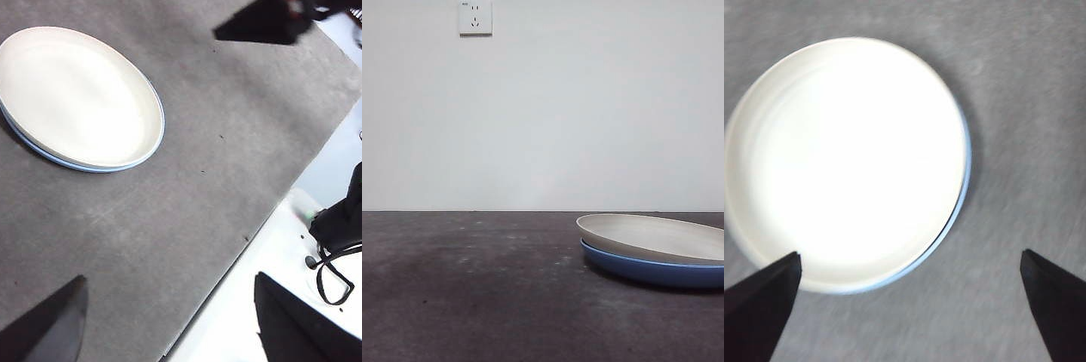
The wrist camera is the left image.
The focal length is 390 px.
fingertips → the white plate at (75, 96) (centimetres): 41
